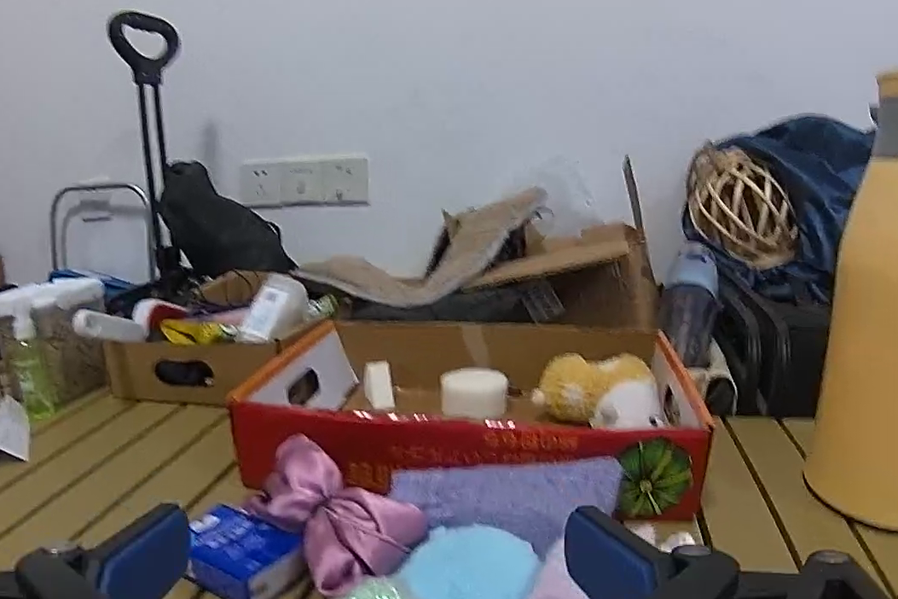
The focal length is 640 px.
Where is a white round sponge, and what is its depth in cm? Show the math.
Pixel: (471, 392)
Opposite edges: (440, 393), (508, 393)
Span in pixels = 508 - 440 = 68 px
Real span ≈ 6.0 cm
Depth = focal length × real span / span in pixels = 640 × 6.0 / 68 = 56.5 cm
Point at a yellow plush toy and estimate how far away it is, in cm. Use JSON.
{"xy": [601, 390], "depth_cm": 50.0}
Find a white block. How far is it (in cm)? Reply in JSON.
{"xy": [377, 383], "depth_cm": 59.6}
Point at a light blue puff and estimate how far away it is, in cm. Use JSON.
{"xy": [469, 589], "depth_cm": 29.4}
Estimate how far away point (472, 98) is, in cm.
104.1
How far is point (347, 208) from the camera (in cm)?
116.2
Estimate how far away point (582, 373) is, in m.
0.522
